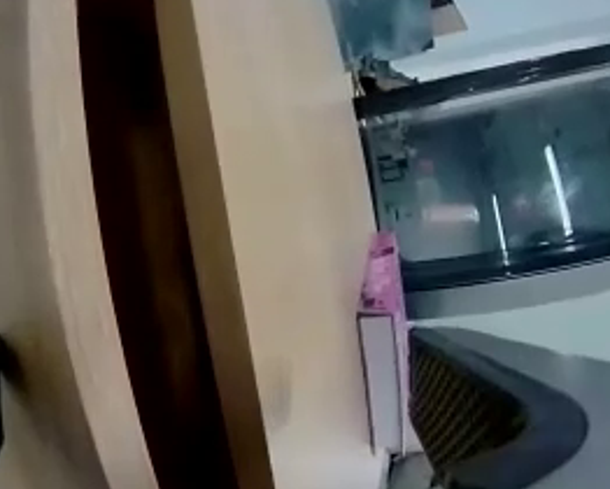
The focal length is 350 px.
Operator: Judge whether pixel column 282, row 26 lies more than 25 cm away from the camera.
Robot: No
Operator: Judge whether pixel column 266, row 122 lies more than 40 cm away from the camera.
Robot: No
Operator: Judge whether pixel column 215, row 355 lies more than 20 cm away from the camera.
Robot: No
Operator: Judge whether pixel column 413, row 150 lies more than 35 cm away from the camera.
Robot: Yes
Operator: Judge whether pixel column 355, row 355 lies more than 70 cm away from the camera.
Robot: No
